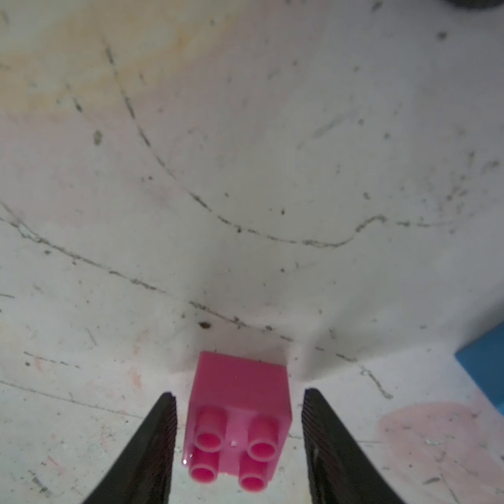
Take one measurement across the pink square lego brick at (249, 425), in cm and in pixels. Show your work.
Real size ≈ 3.1 cm
Edge pixels: (188, 413), (287, 433)
Apparent size = √((287 - 188)² + (433 - 413)²) = 101 px
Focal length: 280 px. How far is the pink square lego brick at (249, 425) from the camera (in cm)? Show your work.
Distance from the camera = focal length × real size / apparent size = 280 × 3.1 / 101 = 8.6 cm
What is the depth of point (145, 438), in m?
0.07
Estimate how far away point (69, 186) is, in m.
0.08
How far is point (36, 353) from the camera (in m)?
0.11
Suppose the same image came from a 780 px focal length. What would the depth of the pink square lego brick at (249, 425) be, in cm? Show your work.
Distance from the camera = focal length × real size / apparent size = 780 × 3.1 / 101 = 23.9 cm
